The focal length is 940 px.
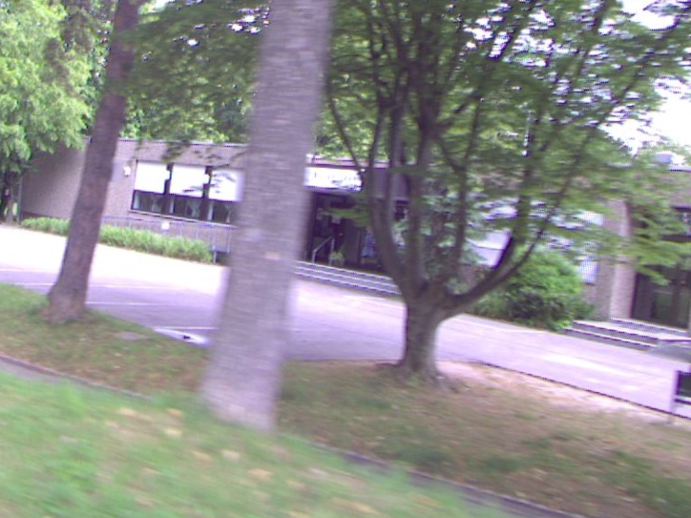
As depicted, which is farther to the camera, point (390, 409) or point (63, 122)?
point (63, 122)

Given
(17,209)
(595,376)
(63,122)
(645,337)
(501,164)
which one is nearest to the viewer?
(501,164)

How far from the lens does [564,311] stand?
24175mm

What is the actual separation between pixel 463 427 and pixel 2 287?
997 centimetres

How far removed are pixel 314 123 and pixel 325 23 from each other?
1.86 ft

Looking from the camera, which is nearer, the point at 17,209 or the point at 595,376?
the point at 595,376

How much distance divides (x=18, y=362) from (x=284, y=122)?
784cm

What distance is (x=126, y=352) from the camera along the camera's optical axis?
12.9 meters

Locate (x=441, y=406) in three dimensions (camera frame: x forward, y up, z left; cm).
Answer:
(1266, -184, -119)

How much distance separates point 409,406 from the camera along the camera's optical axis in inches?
489

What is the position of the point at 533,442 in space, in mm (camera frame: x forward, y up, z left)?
(11584, -2045, -2130)

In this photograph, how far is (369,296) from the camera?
27.8 metres

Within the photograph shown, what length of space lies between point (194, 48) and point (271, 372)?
9.42 m

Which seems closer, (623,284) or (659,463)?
(659,463)

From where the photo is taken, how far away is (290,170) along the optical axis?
5.51 meters

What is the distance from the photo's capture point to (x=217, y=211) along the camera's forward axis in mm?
43755

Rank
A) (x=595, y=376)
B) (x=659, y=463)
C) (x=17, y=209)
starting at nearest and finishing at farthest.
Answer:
(x=659, y=463) < (x=595, y=376) < (x=17, y=209)

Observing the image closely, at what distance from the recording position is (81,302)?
14.3 metres

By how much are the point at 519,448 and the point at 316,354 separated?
4534mm

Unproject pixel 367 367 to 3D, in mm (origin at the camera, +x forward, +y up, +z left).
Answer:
(14276, -1547, -281)

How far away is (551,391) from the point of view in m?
15.5

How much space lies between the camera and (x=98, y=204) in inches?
560

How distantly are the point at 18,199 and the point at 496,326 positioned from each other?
30.5 meters
